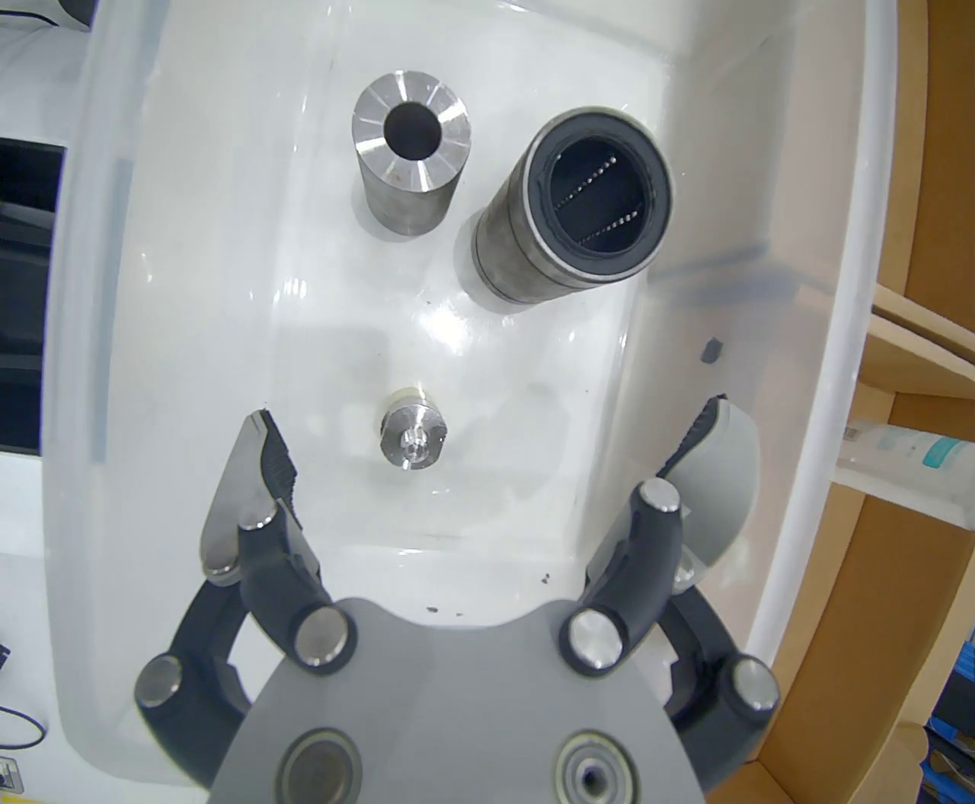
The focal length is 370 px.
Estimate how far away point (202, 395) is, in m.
0.16
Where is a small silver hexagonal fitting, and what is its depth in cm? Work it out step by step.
Location: (412, 439)
Edges: (382, 419), (444, 440)
Span in the image = √((444 − 382)² + (440 − 419)²) = 65 px
True span ≈ 2.4 cm
Depth = focal length × true span / span in the image = 370 × 2.4 / 65 = 13.7 cm
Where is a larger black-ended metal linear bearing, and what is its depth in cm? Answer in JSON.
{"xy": [579, 221], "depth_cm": 14.6}
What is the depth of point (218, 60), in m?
0.14
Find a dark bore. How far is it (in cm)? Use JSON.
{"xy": [413, 130], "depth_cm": 11.7}
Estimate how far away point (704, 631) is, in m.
0.08
